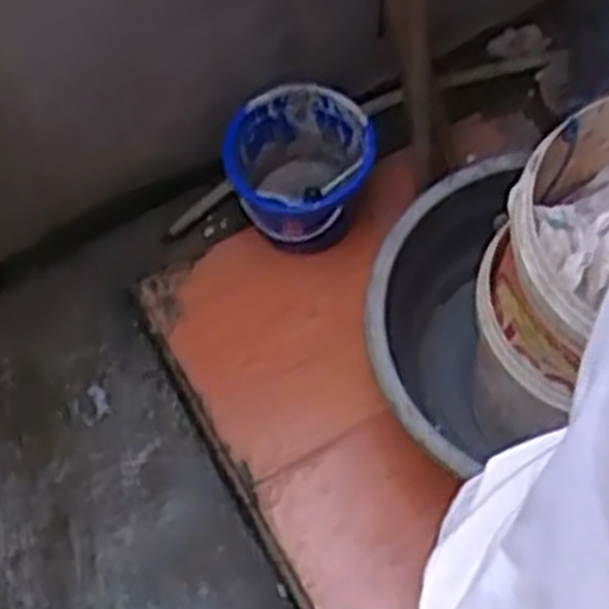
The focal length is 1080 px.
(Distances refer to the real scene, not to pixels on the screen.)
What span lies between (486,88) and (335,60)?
11.13 inches

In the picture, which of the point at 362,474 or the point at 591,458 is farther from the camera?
the point at 362,474

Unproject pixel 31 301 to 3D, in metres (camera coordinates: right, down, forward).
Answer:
(-0.467, -0.006, 1.836)

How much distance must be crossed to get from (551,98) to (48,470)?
3.560ft

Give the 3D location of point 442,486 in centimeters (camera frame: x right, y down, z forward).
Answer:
(21.5, 28.5, 169.1)

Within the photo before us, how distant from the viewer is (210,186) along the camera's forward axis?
6.272 ft

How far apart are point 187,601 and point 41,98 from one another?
775mm

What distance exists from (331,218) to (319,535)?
0.492 meters

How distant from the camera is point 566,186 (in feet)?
4.300

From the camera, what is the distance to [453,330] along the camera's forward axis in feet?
5.840

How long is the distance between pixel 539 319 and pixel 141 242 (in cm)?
88.3

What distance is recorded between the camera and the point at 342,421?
172.8cm

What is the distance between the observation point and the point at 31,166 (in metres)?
1.662

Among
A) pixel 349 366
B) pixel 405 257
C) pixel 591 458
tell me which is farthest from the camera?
pixel 349 366

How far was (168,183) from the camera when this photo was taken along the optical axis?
1879 mm

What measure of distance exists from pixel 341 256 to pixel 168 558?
56.0 centimetres

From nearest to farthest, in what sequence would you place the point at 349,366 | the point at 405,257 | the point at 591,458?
the point at 591,458
the point at 405,257
the point at 349,366

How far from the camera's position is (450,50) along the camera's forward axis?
1.946 m

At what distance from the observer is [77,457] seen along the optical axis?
5.729 feet

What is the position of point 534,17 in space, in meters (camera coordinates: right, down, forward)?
(0.420, -0.525, 1.985)

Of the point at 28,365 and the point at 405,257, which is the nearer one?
the point at 405,257

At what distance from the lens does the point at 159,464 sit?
1736mm

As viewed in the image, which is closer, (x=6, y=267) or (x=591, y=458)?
(x=591, y=458)
